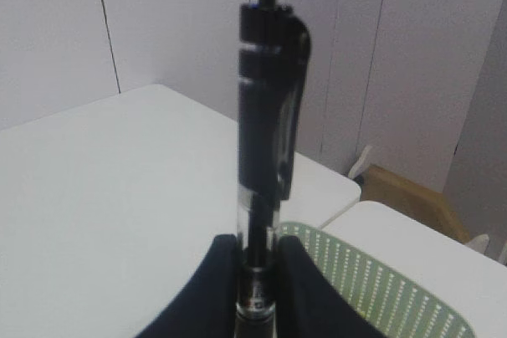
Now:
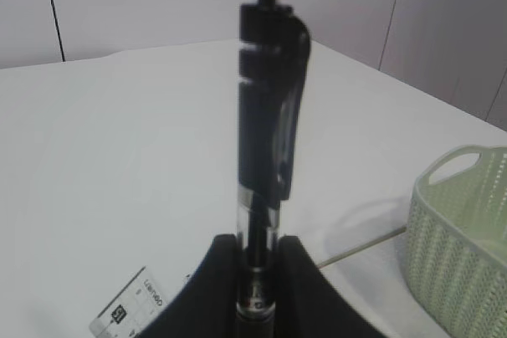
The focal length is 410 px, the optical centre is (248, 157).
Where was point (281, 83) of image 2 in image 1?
moved
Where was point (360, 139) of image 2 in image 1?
[202, 203]
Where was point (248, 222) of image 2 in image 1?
moved
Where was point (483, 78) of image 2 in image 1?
[349, 82]
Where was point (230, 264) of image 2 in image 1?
on the gripper
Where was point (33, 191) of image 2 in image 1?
out of view
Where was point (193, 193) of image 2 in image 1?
[34, 306]
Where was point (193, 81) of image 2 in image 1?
[46, 166]
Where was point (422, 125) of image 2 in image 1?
hidden
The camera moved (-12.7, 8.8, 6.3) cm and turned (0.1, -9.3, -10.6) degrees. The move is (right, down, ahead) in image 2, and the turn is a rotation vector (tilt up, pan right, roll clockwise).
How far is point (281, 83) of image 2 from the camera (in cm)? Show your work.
Match in image 1: it moved, so can't triangulate
Estimated depth ≈ 8.9 cm
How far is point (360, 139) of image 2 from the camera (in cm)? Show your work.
Match in image 1: (202, 203)
Lens distortion: small
With the camera's turn undone = (202, 203) rotated by (-0.1, 9.3, 10.6) degrees = (261, 200)
Shift in x = 261 - 360 = -99 px
Pixels from centre = 261 - 248 = 13 px
Depth = (focal length · move right - pixels from centre · move ahead) / shift = (410 · (-12.7) - 13 · 6.3) / (-99) = (-5207 - 81.9) / (-99) = -5288.9 / (-99) = 53.4 cm
